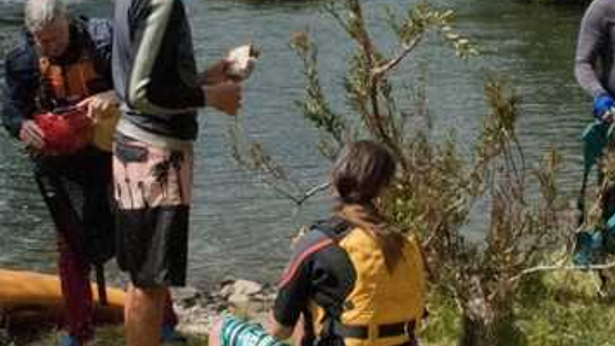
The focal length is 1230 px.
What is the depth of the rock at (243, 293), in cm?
909.4
